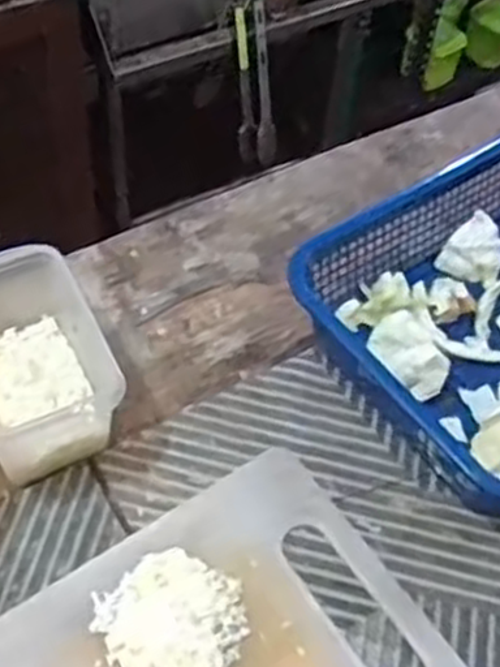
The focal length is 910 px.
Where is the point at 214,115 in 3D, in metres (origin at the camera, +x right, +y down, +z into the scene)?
(-0.059, -0.362, 1.476)

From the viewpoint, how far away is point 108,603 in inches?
24.24

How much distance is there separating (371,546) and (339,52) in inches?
44.39

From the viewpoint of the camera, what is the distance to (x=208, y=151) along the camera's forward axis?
1512 mm

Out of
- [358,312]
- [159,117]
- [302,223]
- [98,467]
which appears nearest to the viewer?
[98,467]

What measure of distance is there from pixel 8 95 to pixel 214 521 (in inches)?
32.18

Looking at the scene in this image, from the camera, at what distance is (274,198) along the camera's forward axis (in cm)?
85.3

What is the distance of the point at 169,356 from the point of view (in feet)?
2.45

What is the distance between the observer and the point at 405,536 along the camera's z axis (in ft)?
2.18

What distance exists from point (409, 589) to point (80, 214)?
3.103 feet

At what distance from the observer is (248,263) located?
2.656 feet

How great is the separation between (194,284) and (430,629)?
33.6cm

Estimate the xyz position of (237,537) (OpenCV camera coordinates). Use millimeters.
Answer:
(-9, 142, 655)

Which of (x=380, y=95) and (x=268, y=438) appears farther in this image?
(x=380, y=95)

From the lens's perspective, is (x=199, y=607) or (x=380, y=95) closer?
(x=199, y=607)

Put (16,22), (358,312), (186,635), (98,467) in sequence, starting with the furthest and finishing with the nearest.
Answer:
(16,22) > (358,312) > (98,467) > (186,635)

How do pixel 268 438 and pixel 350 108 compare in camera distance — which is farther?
pixel 350 108

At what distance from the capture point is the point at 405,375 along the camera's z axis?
2.313 ft

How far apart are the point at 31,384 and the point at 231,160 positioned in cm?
89.7

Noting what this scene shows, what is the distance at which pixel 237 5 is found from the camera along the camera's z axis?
53.52 inches

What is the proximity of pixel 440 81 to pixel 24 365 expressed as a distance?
118.8 cm

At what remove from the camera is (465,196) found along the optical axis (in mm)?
792

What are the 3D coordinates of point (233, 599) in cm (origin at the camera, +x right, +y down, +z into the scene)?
(-1.1, 17.6, 62.4)
